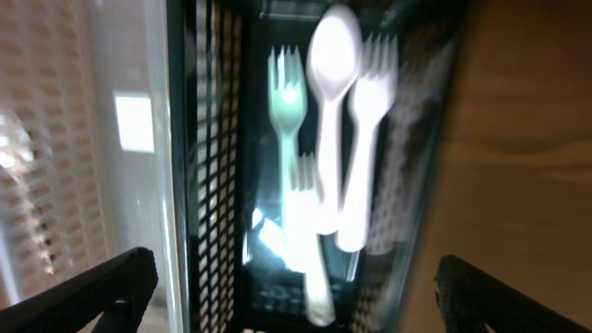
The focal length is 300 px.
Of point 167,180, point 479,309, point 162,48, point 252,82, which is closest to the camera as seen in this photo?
point 479,309

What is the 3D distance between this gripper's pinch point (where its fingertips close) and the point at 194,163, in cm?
9.7

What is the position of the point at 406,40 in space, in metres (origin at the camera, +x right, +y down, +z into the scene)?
(0.070, -0.077, 0.184)

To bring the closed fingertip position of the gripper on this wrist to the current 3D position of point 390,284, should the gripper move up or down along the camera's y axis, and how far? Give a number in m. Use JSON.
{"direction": "down", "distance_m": 0.032}

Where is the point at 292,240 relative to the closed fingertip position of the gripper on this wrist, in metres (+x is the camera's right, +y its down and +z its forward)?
(0.000, 0.026, 0.150)

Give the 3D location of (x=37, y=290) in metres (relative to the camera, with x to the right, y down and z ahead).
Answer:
(-0.183, 0.090, 0.213)

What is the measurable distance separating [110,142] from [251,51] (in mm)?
143

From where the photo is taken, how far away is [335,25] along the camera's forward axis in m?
0.18

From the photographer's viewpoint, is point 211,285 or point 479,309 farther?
point 211,285

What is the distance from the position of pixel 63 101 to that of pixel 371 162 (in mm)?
221

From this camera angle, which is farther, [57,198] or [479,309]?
[57,198]

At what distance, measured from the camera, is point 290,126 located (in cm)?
22.0

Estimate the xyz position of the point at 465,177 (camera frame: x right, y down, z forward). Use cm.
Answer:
(12.9, 0.9, 22.3)

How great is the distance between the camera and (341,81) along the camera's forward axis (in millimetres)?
194

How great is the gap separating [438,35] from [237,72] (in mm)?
123

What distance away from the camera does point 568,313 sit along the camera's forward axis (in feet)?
0.79

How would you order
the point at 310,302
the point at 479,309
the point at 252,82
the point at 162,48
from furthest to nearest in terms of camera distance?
the point at 310,302, the point at 252,82, the point at 162,48, the point at 479,309

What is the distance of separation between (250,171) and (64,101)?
0.14m

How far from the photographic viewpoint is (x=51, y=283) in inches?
8.76

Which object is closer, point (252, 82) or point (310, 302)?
point (252, 82)

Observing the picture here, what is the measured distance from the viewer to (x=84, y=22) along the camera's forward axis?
0.21m

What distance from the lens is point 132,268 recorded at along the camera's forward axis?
0.09 meters

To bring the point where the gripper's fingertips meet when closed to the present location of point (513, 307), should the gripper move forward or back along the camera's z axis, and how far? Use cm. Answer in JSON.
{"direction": "back", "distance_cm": 3.0}

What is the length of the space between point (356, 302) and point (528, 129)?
18.0 cm

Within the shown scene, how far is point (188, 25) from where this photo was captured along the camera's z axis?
0.14m

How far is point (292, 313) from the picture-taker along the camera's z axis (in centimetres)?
27.5

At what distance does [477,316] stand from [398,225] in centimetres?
9.2
